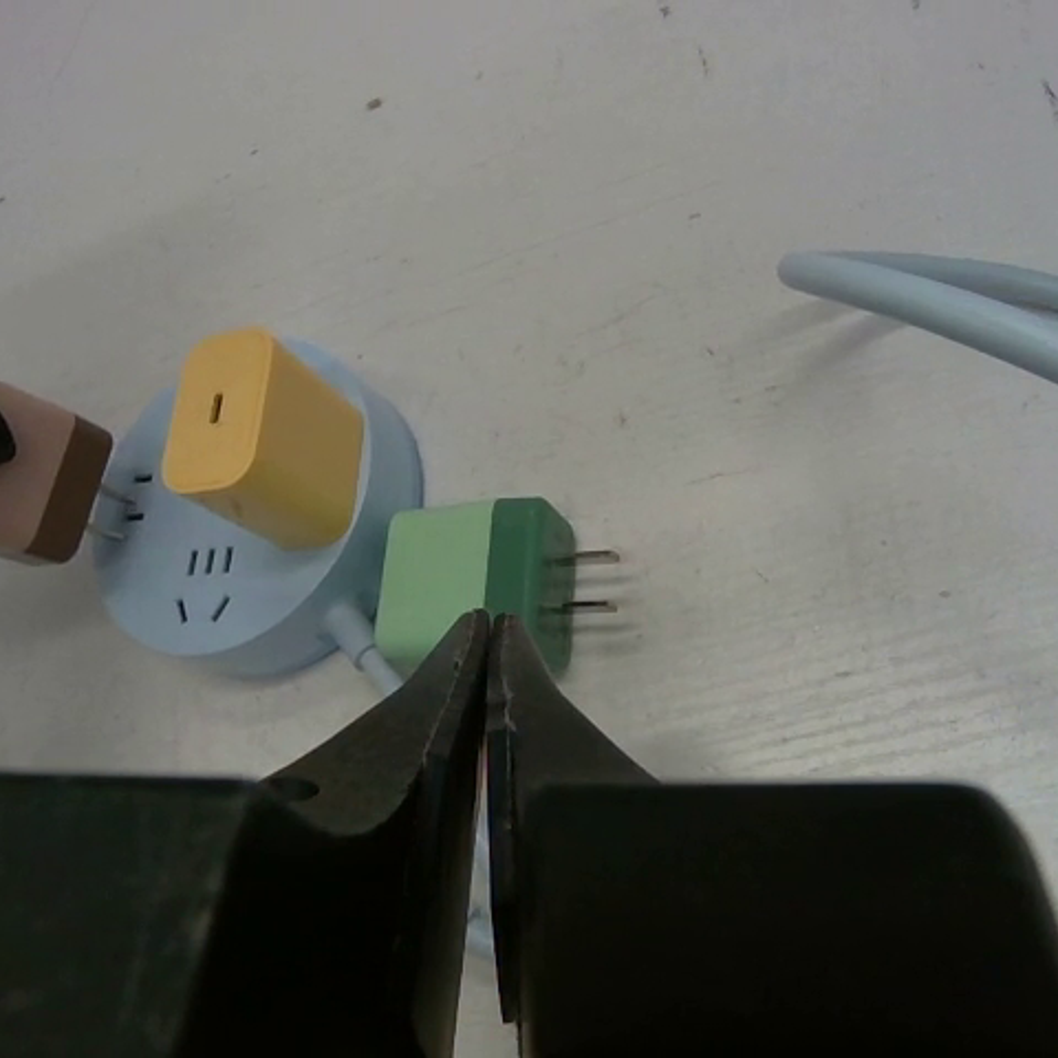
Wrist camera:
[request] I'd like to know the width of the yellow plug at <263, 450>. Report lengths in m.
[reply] 0.048 metres
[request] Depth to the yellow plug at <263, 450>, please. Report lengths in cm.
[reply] 19.5 centimetres
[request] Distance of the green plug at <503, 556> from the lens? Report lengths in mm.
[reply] 210 millimetres
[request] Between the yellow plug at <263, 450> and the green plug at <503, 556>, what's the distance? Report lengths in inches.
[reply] 2.4 inches
